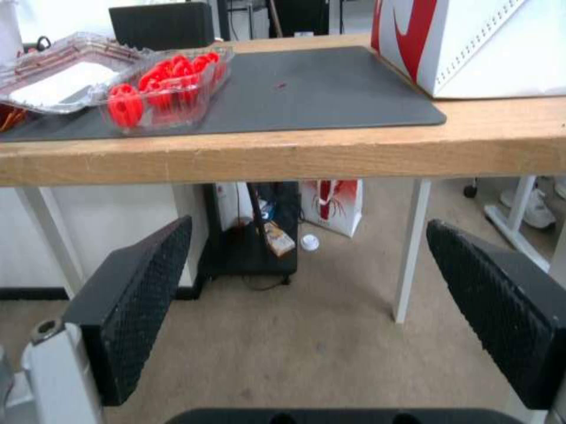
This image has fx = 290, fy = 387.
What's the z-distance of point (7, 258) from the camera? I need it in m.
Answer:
1.163 metres
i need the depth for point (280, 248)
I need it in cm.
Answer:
125.7 centimetres
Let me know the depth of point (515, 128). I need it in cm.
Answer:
21.3 centimetres
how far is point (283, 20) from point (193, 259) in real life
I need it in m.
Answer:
1.972 metres
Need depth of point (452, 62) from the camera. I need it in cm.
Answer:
25.9 centimetres
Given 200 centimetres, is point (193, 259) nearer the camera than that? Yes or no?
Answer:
yes
